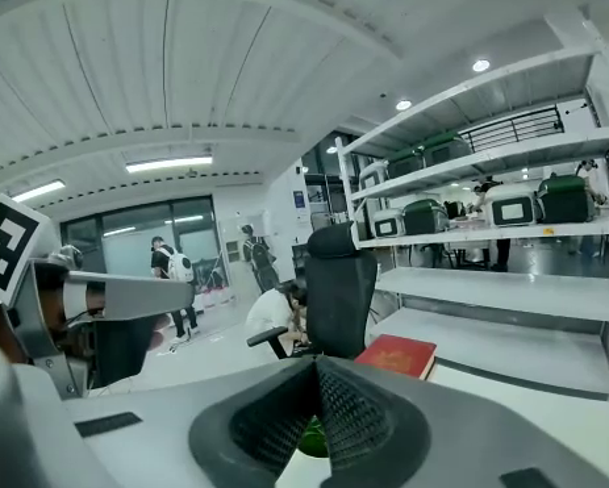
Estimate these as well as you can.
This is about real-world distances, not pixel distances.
Question: How far are the point at (446, 154) and the point at (392, 228) from each other?
Answer: 0.72 metres

Question: How far are the point at (362, 261) and the point at (259, 149) from each other?
Answer: 3.21 metres

Question: How far are the point at (224, 229) and the point at (358, 293) from each other?
Answer: 3.77 metres

